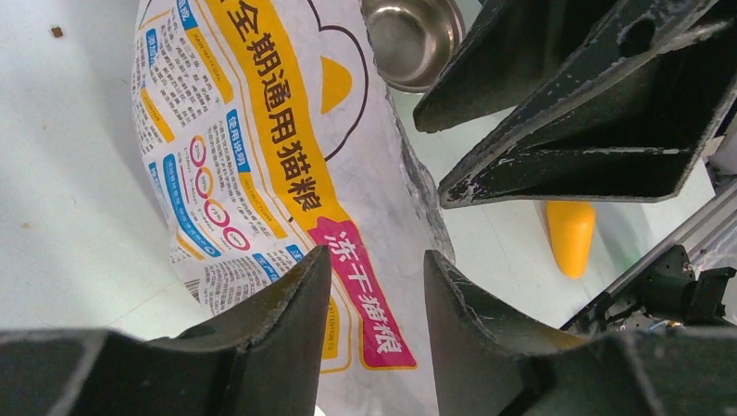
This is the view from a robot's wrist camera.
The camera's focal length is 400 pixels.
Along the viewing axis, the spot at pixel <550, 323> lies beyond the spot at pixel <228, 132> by 32 cm.
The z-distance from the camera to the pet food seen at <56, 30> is 35 cm.
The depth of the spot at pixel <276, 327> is 8 cm.
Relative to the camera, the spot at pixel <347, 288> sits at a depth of 19 cm.
